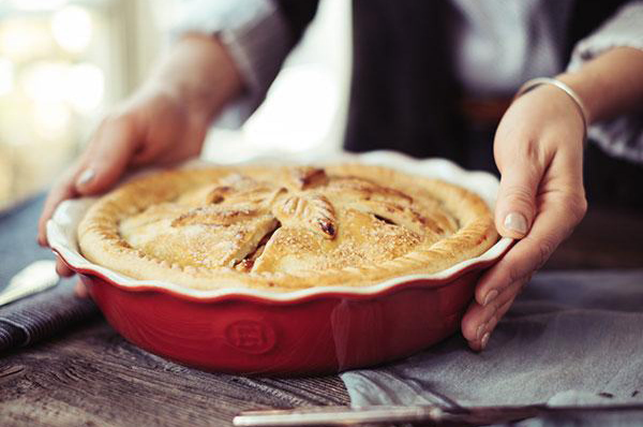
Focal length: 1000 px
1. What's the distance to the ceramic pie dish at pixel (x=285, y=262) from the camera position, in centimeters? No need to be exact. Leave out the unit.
59
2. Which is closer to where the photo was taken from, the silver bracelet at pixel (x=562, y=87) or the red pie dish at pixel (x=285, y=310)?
red pie dish
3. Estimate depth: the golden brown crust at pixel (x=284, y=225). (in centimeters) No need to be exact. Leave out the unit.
63
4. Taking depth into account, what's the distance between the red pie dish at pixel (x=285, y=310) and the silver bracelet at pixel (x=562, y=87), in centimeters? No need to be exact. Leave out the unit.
27
